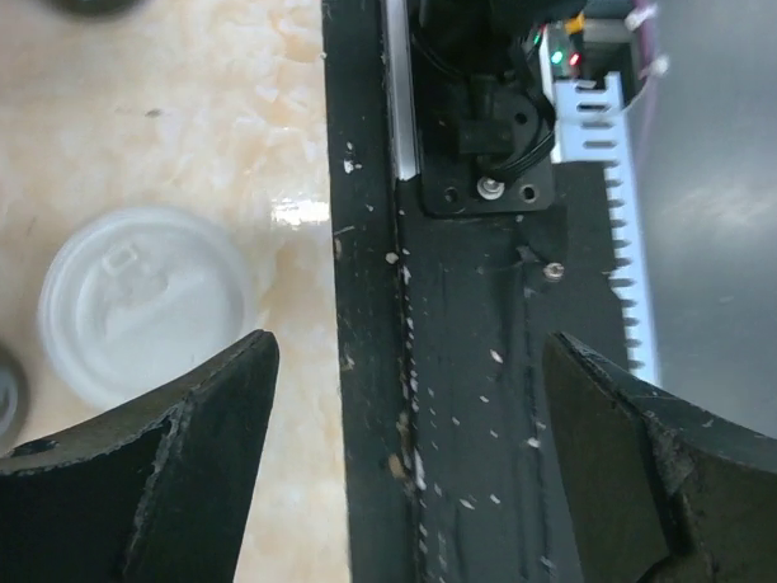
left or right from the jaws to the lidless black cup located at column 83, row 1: left
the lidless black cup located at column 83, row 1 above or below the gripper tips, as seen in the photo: above
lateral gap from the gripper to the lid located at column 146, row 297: 124 mm left
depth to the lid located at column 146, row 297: 259 mm
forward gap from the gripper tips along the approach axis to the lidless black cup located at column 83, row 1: 183 mm
